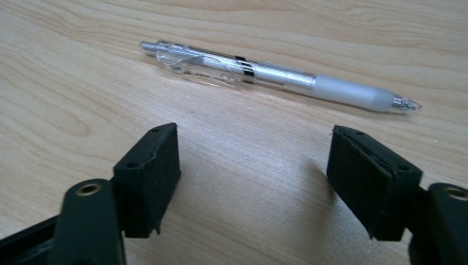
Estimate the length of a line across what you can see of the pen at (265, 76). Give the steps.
Physical size: about 14.8 cm
Edges: (143, 51), (421, 109)
Size in the image = sqrt((421 - 143)^2 + (109 - 51)^2) = 284 px
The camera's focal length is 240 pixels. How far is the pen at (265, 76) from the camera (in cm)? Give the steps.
Depth = focal length * physical size / size in the image = 240 * 14.8 / 284 = 12.5 cm
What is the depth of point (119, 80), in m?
0.13
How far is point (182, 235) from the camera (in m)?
0.09
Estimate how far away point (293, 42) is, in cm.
14.7
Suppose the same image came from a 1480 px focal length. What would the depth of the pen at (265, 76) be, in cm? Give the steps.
Depth = focal length * physical size / size in the image = 1480 * 14.8 / 284 = 77.1 cm
